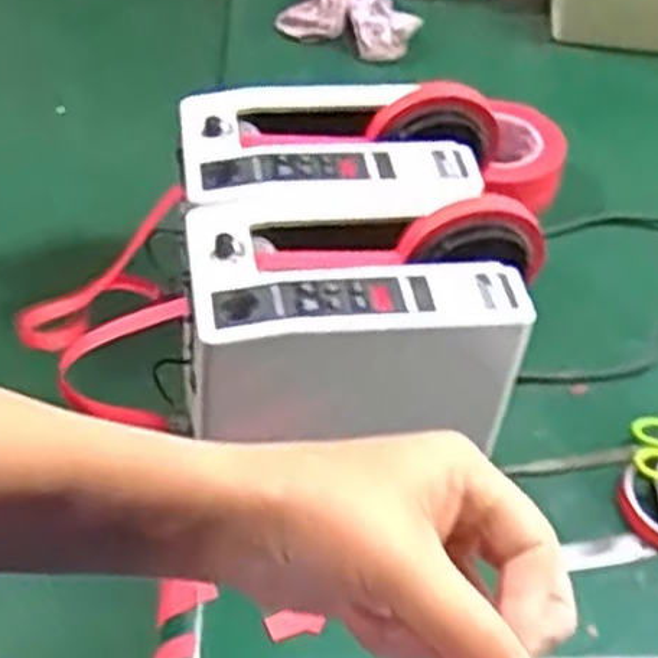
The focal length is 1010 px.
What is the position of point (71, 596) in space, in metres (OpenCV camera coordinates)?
(-0.341, 0.354, 1.289)

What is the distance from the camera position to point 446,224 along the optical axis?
2.209 ft

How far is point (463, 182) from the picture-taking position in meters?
0.735

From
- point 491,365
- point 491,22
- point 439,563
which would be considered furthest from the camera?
point 491,22

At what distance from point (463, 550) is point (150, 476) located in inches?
3.84

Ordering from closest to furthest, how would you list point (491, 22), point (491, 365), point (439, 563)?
1. point (439, 563)
2. point (491, 365)
3. point (491, 22)

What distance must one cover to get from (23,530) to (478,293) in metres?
0.399

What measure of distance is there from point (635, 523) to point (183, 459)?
493mm

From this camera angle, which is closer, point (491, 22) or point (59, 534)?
point (59, 534)

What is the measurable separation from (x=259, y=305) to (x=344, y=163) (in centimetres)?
16.5

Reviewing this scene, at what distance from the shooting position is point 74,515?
0.299 m

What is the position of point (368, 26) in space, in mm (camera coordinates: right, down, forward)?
(39, -318, 1093)

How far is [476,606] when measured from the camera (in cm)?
27.5

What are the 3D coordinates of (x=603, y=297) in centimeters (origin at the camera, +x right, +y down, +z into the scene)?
(22.4, -2.4, 84.7)

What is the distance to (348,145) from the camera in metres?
0.758

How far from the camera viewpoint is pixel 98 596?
1.281 meters

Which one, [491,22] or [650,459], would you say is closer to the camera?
[650,459]

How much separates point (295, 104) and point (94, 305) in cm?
24.5

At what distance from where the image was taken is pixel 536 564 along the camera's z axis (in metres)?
0.290

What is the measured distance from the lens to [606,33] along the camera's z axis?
1.146 metres

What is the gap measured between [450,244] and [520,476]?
0.177 m

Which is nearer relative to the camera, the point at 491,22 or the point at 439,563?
the point at 439,563

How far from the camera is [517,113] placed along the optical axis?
3.134 ft
